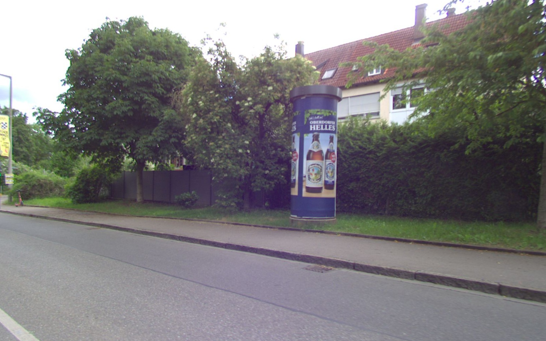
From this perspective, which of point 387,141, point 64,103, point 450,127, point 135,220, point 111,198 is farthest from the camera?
point 111,198

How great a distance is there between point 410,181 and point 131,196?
18.3 m

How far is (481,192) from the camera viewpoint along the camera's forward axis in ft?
34.6

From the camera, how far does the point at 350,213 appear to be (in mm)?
13232

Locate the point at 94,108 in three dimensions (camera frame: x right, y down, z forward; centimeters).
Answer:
(-833, -281, 1616)

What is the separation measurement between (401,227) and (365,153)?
12.2 feet

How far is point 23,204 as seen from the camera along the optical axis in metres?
26.7

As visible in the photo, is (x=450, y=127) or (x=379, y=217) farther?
(x=379, y=217)

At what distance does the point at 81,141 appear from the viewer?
17.3 m

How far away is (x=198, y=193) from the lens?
18933 mm

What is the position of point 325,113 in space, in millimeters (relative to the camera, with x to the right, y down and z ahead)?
(1517, -1624, 10457)

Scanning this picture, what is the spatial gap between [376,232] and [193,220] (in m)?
7.02

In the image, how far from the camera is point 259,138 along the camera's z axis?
14.8 meters

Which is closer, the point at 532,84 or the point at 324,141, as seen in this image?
the point at 532,84

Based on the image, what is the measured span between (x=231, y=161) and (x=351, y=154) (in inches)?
170

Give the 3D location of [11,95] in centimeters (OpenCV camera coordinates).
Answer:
(-2303, -640, 3024)

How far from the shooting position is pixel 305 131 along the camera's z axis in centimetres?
1048

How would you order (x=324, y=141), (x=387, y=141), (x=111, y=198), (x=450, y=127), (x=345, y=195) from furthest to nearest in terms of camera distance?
(x=111, y=198)
(x=345, y=195)
(x=387, y=141)
(x=324, y=141)
(x=450, y=127)

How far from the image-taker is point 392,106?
1983 centimetres

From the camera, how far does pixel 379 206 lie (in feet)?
41.6

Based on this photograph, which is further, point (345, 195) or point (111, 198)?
point (111, 198)

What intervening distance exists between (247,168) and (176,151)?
3848 mm

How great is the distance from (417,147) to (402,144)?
504 millimetres
